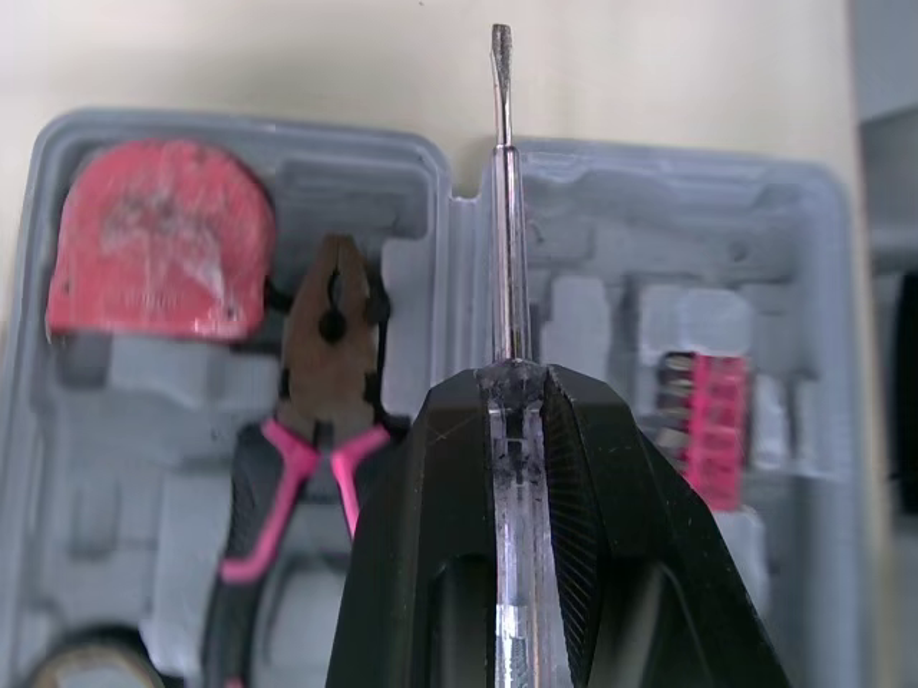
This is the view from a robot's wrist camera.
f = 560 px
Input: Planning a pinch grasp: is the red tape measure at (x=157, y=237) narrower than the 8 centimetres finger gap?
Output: Yes.
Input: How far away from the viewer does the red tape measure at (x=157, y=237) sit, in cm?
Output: 15.6
